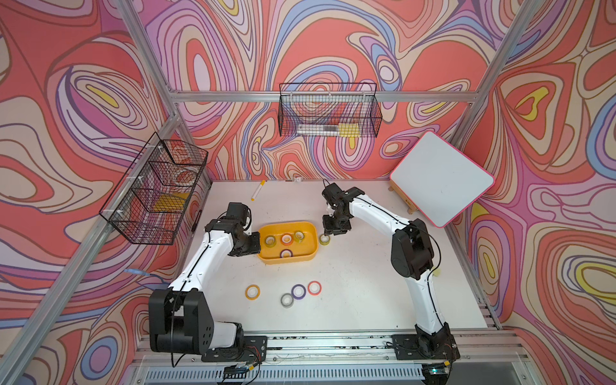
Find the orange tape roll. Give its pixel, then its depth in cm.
(252, 292), 86.8 cm
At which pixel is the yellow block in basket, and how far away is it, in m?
(167, 202), 0.730 m
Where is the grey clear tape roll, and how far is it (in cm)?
(286, 300), 84.5 cm
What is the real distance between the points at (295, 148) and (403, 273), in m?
0.751
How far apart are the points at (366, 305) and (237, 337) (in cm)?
44.1
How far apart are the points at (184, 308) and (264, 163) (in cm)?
86.5
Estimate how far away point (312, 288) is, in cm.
87.4
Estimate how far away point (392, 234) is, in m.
0.583
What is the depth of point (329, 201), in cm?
81.9
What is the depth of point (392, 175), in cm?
115.4
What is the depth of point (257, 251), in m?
0.755
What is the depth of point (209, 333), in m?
0.458
